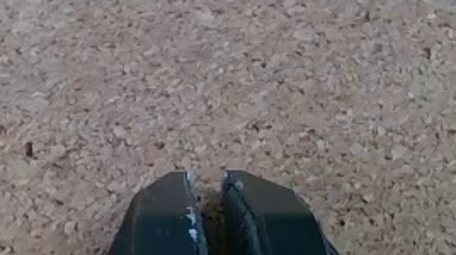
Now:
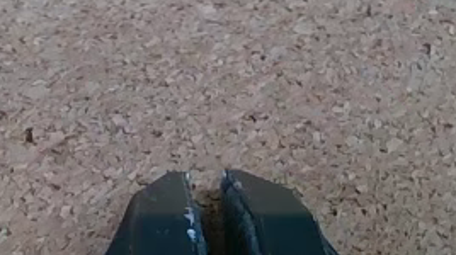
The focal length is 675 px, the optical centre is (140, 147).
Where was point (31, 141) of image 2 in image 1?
[31, 156]
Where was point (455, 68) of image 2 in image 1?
out of view
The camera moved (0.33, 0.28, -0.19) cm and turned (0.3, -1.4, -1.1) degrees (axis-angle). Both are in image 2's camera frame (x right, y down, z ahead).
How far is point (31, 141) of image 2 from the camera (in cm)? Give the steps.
In image 1: (31, 156)
Lens distortion: small
Without the rotation = (31, 156) rotated by (-0.3, 1.4, 1.1) degrees = (48, 158)
Parallax in x = 48 - 31 = 17 px
Pixels from centre = 48 - 140 = -92 px
Depth = (focal length * move right - pixels from centre * move ahead) / parallax = (675 * 0.33 - (-92) * (-0.19)) / 17 = (222.75 - 17.48) / 17 = 205.27 / 17 = 12.1 cm
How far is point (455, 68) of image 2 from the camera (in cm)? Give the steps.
In image 1: out of view, so can't triangulate
Depth ~ 12.5 cm
